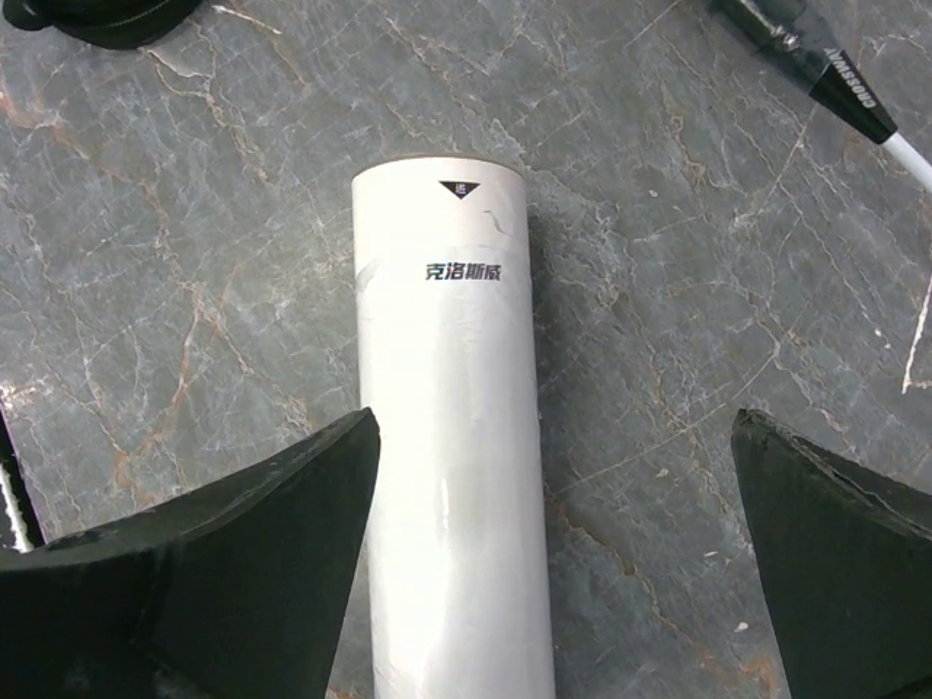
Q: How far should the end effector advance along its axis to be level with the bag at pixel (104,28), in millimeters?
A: 200
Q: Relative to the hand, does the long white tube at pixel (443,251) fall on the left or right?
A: left
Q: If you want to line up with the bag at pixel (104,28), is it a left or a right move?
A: left
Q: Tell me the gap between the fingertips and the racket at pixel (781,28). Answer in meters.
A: 0.231
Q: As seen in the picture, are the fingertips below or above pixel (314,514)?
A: above
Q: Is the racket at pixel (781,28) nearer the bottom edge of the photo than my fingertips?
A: no
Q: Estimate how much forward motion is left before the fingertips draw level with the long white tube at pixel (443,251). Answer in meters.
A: 0.077
